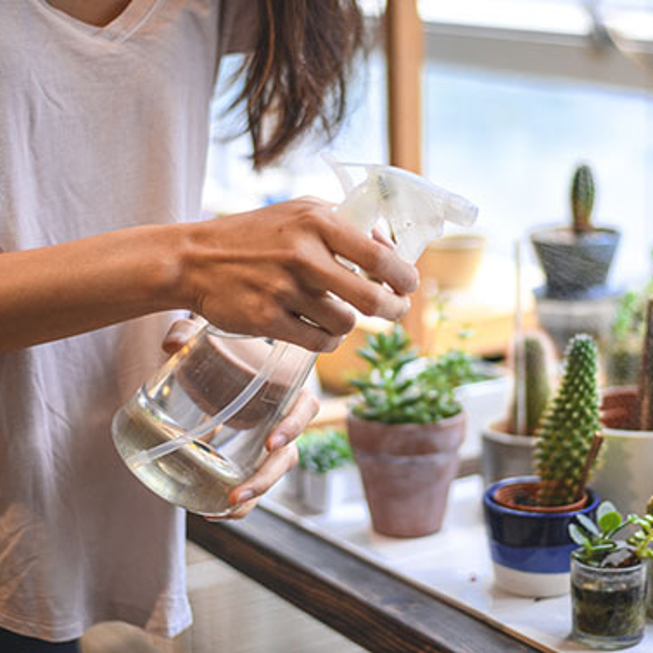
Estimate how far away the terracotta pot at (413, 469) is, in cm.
110.8
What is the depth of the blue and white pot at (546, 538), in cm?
95.6
